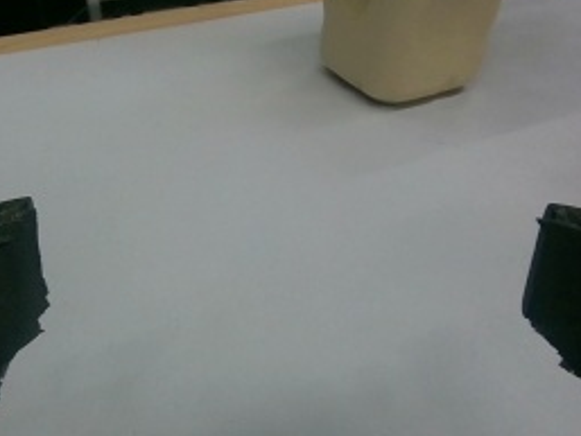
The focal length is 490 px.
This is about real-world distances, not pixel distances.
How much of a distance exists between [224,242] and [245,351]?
0.178 feet

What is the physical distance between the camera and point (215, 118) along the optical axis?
28.7 centimetres

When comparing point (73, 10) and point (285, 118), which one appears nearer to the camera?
point (285, 118)

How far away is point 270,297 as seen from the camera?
0.190 meters

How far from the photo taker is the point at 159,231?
0.213m

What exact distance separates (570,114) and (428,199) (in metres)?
0.135

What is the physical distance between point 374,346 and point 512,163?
0.144 metres

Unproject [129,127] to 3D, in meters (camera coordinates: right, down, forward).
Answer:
(-0.094, -0.053, 0.276)

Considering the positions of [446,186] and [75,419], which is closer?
[75,419]

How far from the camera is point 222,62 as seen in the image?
0.347m

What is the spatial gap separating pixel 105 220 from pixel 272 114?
12.5cm

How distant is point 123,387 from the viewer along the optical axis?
0.157 metres

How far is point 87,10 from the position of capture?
1.501 meters

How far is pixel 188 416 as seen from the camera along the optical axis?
0.152m

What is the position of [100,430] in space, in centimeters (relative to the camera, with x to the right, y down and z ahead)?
(-5.8, 6.5, 14.7)

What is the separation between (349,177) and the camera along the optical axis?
251 mm

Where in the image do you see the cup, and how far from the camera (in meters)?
(414, 7), 0.260 meters
